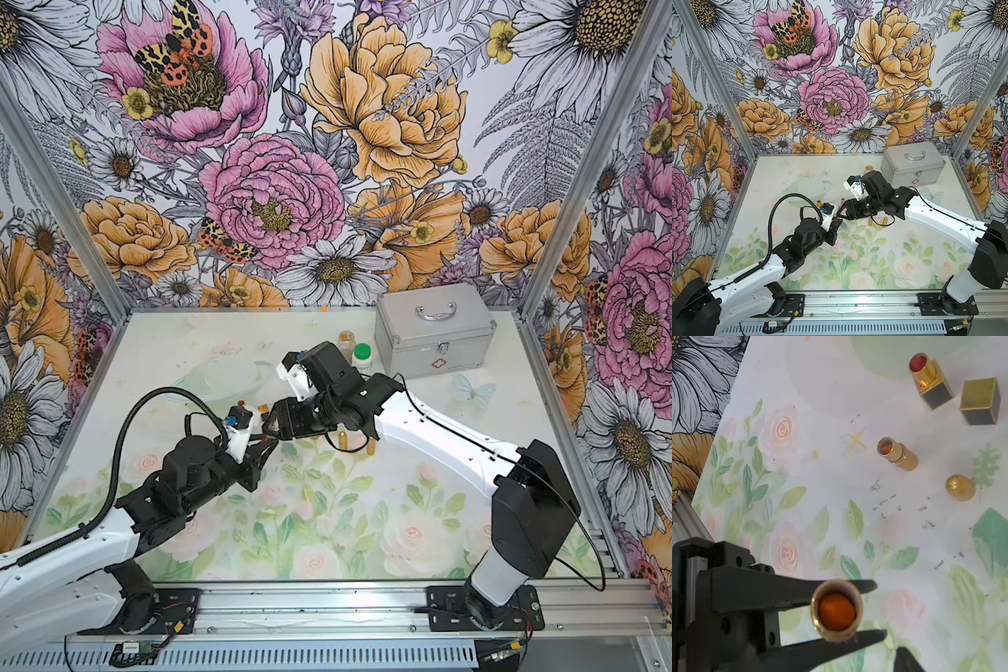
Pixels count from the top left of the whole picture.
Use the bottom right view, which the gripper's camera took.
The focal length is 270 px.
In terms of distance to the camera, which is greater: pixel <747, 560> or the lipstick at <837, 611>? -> Pixel <747, 560>
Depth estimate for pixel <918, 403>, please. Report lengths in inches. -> About 11.4 in
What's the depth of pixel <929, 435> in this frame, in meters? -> About 0.279 m
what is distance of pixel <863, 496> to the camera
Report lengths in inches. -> About 12.4 in
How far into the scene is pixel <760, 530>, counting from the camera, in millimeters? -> About 417 mm
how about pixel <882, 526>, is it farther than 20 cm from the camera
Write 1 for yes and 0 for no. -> 1
